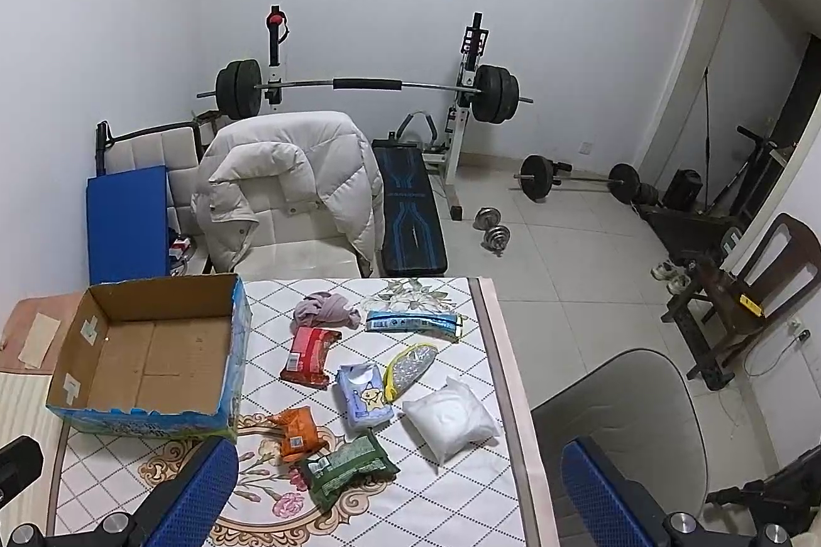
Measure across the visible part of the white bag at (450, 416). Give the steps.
Actual size ≈ 10.1 cm
Edge pixels: (420, 432), (480, 402)
Apparent size = √((480 - 420)² + (432 - 402)²) = 67 px
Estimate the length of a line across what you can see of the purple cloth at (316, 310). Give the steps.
Actual size ≈ 10.7 cm
Edge pixels: (294, 311), (356, 309)
Apparent size = √((356 - 294)² + (311 - 309)²) = 62 px
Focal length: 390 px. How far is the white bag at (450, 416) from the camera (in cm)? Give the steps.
Depth = focal length × actual size / apparent size = 390 × 10.1 / 67 = 58.8 cm
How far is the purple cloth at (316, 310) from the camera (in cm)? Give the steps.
Depth = focal length × actual size / apparent size = 390 × 10.7 / 62 = 67.3 cm
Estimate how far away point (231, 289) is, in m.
0.615
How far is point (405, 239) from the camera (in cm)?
170.7
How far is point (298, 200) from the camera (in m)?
1.104
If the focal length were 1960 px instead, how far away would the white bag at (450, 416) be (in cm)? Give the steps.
Depth = focal length × actual size / apparent size = 1960 × 10.1 / 67 = 295.5 cm
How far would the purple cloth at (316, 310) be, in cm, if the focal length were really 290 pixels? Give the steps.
Depth = focal length × actual size / apparent size = 290 × 10.7 / 62 = 50.0 cm
